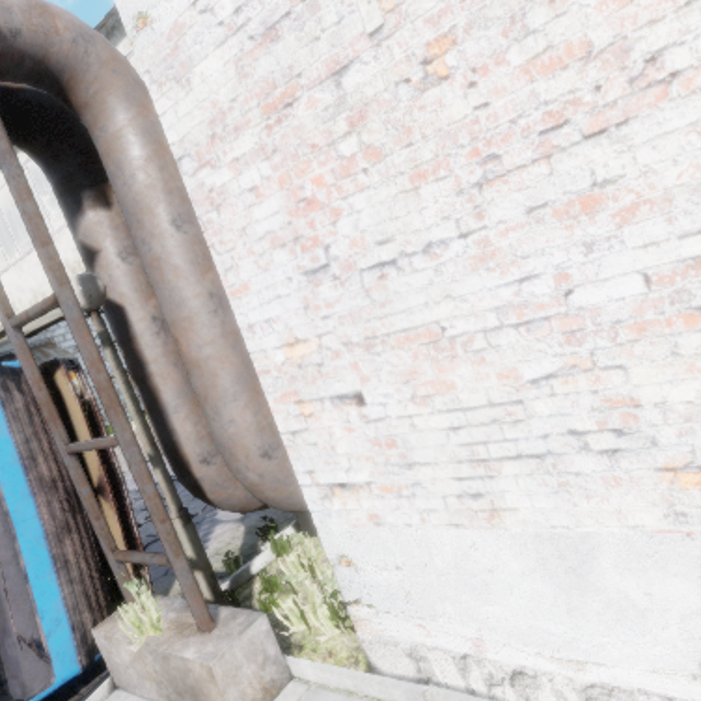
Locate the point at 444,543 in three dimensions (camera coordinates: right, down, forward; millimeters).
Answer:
(536, 1129, 3453)

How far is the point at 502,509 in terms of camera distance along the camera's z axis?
3.16 meters

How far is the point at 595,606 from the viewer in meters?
3.03

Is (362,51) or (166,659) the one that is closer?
(362,51)

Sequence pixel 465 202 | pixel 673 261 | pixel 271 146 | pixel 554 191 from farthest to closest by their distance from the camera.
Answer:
pixel 271 146 → pixel 465 202 → pixel 554 191 → pixel 673 261

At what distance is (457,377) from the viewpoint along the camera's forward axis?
3.07 m

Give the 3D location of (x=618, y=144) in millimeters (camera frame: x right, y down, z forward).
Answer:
(1001, -771, 2376)

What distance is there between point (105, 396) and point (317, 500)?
1662 mm

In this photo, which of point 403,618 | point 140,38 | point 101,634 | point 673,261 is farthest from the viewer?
point 101,634

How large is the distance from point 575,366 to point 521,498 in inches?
30.9

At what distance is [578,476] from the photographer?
2865 millimetres

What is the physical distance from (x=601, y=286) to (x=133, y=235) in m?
3.57

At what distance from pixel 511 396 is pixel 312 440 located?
4.59 feet

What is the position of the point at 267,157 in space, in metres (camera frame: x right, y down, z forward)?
(-0.47, -1.05, 3.32)

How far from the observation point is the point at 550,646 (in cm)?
325

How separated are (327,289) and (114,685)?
4.21 metres

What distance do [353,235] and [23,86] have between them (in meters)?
3.42

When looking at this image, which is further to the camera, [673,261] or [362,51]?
[362,51]

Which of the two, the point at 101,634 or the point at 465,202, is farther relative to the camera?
the point at 101,634

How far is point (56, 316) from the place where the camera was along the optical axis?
17963 mm

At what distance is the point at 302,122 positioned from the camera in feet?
10.3

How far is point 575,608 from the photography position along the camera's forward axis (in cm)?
309

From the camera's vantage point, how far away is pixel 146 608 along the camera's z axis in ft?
14.7
